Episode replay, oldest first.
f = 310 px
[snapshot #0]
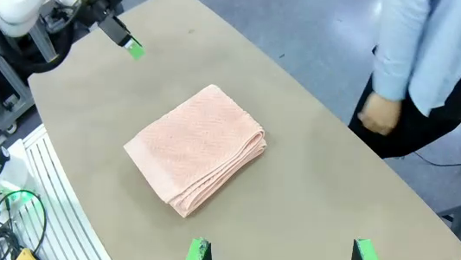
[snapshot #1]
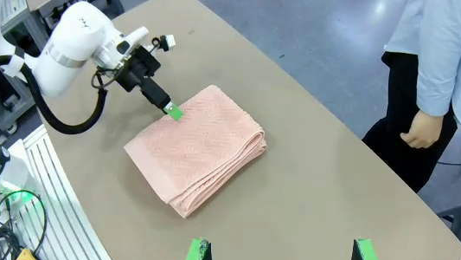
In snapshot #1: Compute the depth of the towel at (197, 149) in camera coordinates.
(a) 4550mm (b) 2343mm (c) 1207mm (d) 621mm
(d) 621mm
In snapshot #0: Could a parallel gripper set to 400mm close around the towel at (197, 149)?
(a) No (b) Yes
(b) Yes
